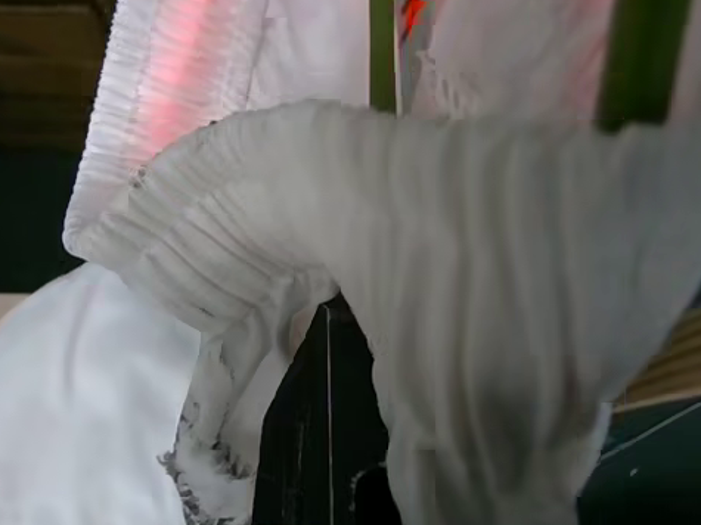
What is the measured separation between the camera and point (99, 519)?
0.214 metres

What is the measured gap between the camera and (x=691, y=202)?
0.360 feet

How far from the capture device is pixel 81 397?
227 millimetres

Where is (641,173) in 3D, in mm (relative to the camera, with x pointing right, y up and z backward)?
(50, 15, -102)

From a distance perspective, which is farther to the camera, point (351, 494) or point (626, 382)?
point (626, 382)

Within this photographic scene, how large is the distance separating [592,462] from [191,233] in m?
0.075

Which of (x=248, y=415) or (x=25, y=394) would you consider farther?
(x=25, y=394)

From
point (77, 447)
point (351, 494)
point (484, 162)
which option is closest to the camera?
point (351, 494)

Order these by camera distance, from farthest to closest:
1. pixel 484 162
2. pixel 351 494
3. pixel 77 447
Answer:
pixel 77 447, pixel 484 162, pixel 351 494

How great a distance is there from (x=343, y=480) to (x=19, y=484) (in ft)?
0.681

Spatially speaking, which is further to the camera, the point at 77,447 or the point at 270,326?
the point at 77,447

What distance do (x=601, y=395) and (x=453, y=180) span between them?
0.038 meters

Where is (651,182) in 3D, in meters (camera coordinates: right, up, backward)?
(0.053, 0.014, -0.104)

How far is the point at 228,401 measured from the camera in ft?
0.340

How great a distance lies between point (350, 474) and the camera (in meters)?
0.064

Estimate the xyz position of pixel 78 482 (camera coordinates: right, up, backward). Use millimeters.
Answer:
(-105, -85, -218)

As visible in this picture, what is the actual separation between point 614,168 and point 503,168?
0.023 metres

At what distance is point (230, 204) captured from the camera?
0.318 feet

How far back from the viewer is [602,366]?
3.43 inches

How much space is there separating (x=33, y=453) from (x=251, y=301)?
0.170m

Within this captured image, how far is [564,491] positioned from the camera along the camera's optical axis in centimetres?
7.7

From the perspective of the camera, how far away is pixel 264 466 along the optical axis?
74 mm
